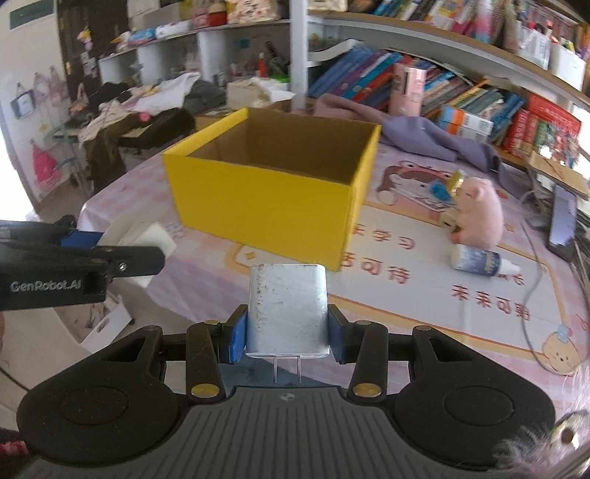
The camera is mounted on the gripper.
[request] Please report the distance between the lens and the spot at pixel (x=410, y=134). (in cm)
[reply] 54.8 centimetres.
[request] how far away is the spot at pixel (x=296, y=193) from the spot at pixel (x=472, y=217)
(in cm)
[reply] 25.3 centimetres.
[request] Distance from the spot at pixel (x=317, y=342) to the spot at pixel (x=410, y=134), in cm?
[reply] 58.8 centimetres.
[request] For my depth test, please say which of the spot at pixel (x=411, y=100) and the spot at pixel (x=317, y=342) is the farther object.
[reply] The spot at pixel (x=411, y=100).
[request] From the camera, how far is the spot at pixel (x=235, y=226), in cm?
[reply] 34.1 centimetres.
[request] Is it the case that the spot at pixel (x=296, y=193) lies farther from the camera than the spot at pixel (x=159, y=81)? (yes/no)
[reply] No.
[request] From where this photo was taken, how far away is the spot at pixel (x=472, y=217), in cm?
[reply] 31.7 centimetres.
